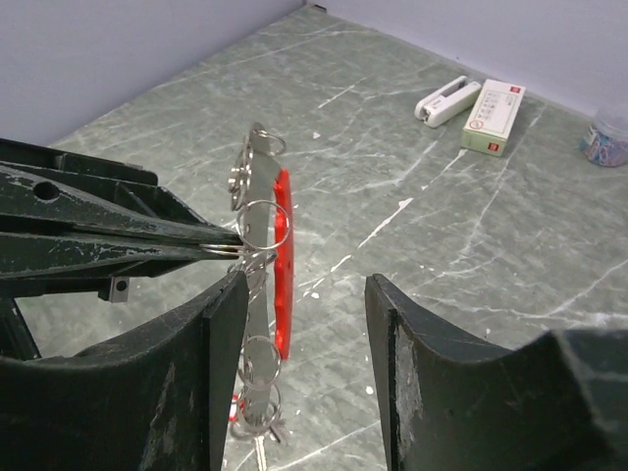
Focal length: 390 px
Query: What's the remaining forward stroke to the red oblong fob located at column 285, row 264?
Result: 28 mm
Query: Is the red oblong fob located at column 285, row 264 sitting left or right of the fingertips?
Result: left
